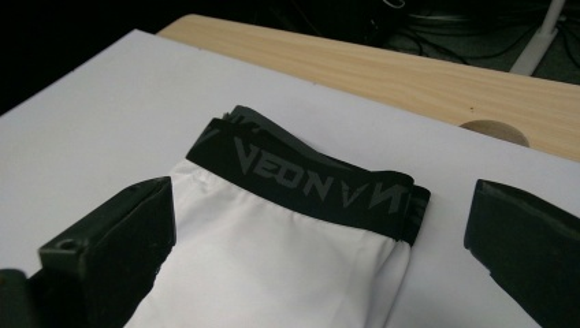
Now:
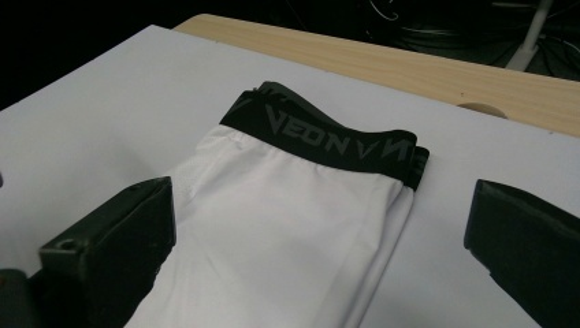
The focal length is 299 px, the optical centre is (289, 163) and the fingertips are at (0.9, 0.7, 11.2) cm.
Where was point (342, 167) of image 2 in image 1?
[323, 217]
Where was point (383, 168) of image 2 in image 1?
[371, 223]
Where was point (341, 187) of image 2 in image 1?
[321, 243]
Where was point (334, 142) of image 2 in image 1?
[314, 184]
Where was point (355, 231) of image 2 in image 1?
[338, 302]
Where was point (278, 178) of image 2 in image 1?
[248, 228]
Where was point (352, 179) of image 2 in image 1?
[334, 234]
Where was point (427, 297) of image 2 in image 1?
out of view
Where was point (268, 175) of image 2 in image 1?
[237, 224]
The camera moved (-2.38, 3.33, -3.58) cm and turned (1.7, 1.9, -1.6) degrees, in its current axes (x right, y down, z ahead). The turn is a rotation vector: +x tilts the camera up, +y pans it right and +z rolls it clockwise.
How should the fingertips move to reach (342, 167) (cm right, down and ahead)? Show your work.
Match in image 1: (323, 217)
Lens distortion: small
Without the rotation = (323, 217) rotated by (-1.7, -1.9, 1.6) degrees = (312, 227)
Shift in y = 227 - 167 = 60 px
Pixels from centre = 227 - 163 = 64 px
Depth = (focal length · move down - pixels from centre · move ahead) / shift = (299 · 3.33 - 64 · (-3.58)) / 60 = (995.67 - (-229.12)) / 60 = 1224.79 / 60 = 20.4 cm
Right of the camera = (x - centre x) · depth / focal length = (342 - 289) · 20.4 / 299 = 3.6 cm
Down from the camera = (y - centre y) · depth / focal length = (167 - 163) · 20.4 / 299 = 0.3 cm
From the fingertips = (right, down, depth) - fingertips = (3.6, 0.3, 20.4) - (0.9, 0.7, 11.2) = (2.7, -0.4, 9.2) cm
Between the fingers? no
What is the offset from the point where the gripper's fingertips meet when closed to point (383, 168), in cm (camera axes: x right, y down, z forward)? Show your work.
Match in image 1: (371, 223)
Lens distortion: small
Without the rotation = (371, 223) rotated by (-1.7, -1.9, 1.6) degrees = (359, 234)
Shift in y = 234 - 168 = 66 px
Pixels from centre = 234 - 163 = 71 px
Depth = (focal length · move down - pixels from centre · move ahead) / shift = (299 · 3.33 - 71 · (-3.58)) / 66 = (995.67 - (-254.18)) / 66 = 1249.85 / 66 = 18.9 cm
Right of the camera = (x - centre x) · depth / focal length = (383 - 289) · 18.9 / 299 = 5.9 cm
Down from the camera = (y - centre y) · depth / focal length = (168 - 163) · 18.9 / 299 = 0.3 cm
From the fingertips = (right, down, depth) - fingertips = (5.9, 0.3, 18.9) - (0.9, 0.7, 11.2) = (5.0, -0.4, 7.7) cm
Between the fingers? no
